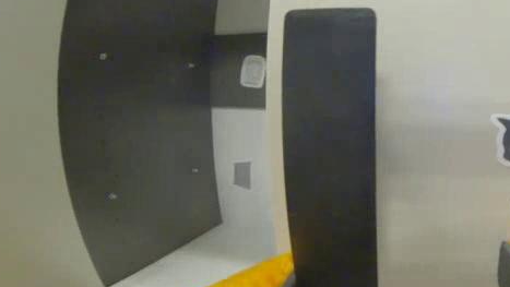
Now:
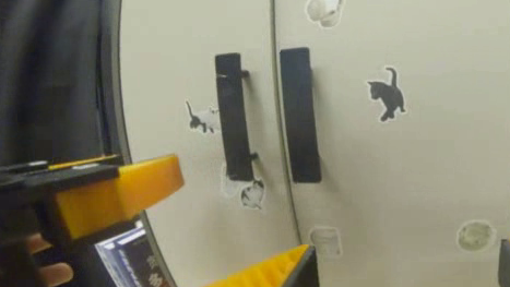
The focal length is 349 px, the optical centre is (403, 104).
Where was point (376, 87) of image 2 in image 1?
out of view
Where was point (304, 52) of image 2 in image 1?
[358, 21]
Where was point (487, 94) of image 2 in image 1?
out of view
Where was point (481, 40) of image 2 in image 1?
out of view
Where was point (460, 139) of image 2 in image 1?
out of view
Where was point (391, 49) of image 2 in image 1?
out of view
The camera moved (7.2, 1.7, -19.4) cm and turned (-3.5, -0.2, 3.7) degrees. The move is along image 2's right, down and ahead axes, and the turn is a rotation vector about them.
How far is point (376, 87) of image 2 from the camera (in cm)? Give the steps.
In image 1: out of view, so can't triangulate
Depth by eye: about 33.2 cm
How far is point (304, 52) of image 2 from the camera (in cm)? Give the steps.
In image 1: (358, 21)
Lens distortion: too large to triangulate
Depth by eye: about 29.6 cm
